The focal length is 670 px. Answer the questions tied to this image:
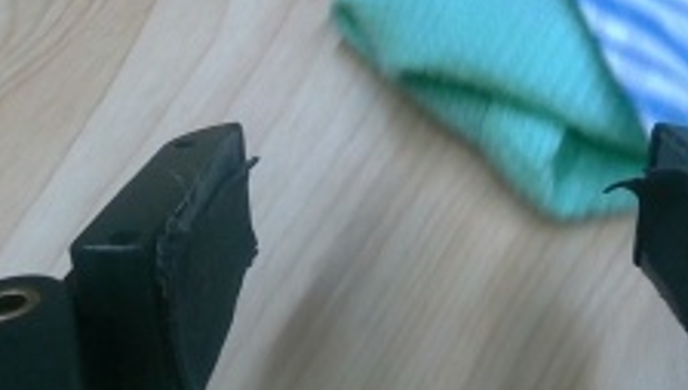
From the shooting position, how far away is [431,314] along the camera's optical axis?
119 mm

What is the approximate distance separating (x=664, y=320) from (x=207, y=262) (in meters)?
0.082

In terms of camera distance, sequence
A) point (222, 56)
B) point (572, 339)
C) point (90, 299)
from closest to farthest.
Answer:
point (90, 299)
point (572, 339)
point (222, 56)

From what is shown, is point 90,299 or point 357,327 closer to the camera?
point 90,299

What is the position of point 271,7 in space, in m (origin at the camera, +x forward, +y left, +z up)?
(0.152, 0.016, 0.043)

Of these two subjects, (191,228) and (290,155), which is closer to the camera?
(191,228)

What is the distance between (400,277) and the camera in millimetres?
122

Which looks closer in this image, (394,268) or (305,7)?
(394,268)

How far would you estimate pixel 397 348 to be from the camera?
117mm

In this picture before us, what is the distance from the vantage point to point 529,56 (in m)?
0.122

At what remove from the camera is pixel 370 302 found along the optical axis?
0.397ft

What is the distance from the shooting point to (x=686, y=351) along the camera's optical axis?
0.113 m

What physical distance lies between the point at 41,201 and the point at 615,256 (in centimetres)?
11.1

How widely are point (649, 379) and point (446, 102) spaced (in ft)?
0.205

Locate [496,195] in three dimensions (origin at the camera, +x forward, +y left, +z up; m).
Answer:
(0.129, -0.030, 0.000)

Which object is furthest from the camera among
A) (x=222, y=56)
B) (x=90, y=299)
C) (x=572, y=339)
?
(x=222, y=56)

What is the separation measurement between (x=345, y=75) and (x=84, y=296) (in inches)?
3.30

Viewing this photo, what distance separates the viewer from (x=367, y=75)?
0.143m

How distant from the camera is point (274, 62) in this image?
0.477 ft

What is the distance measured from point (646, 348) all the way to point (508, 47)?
60 mm

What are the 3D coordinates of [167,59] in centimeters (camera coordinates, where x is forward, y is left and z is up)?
(14.7, 3.8, 2.9)

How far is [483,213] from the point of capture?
0.127m

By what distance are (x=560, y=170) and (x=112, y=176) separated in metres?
0.088
